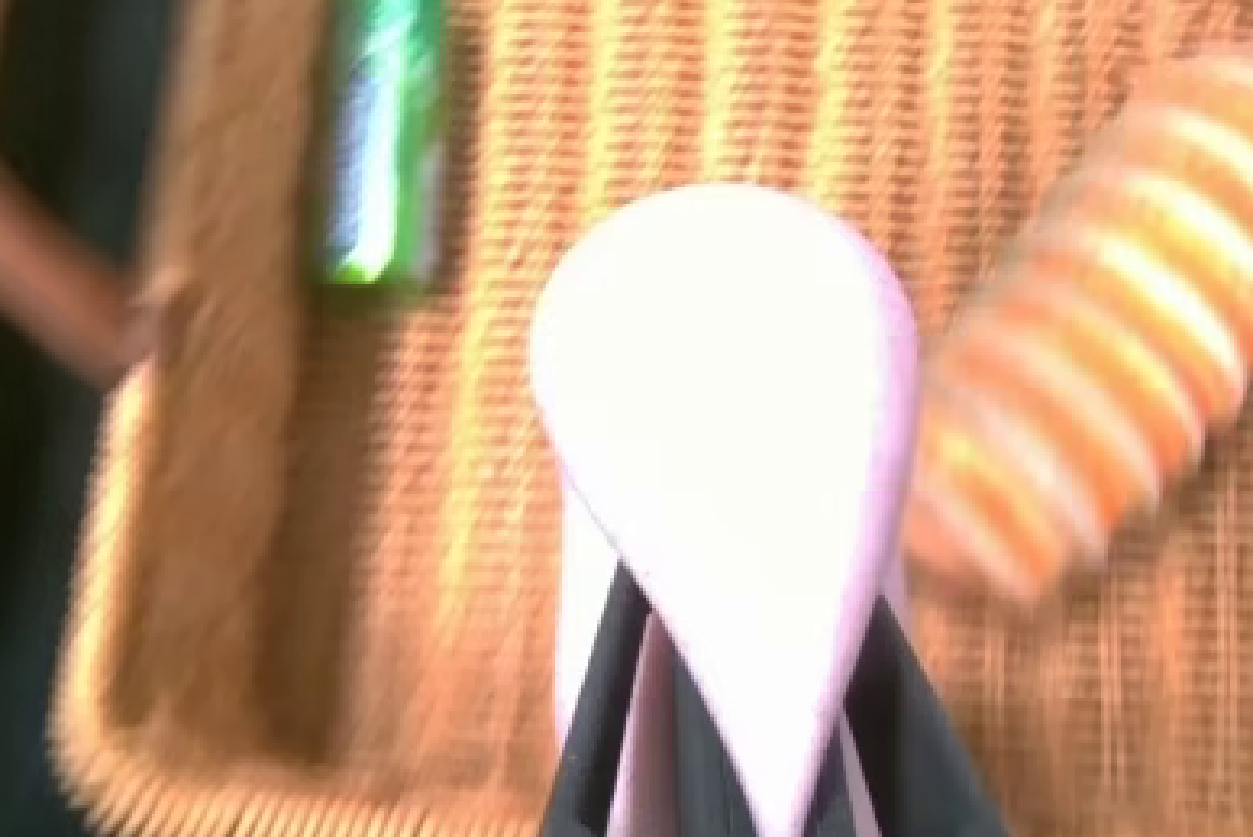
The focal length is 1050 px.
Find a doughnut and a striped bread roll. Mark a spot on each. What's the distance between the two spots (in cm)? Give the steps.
Doughnut: pixel (724, 428), depth ≈ 9.6 cm
Striped bread roll: pixel (1144, 331), depth ≈ 22.6 cm
Offset across the image ≈ 10.7 cm
Depth offset = 22.6 - 9.6 = 13.0 cm
Total distance = sqrt(offset across the image^2 + depth offset^2) = sqrt(10.7^2 + 13.0^2) = 16.8 cm
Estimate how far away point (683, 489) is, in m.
0.095
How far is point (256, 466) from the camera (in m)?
0.242
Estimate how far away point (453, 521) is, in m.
0.262
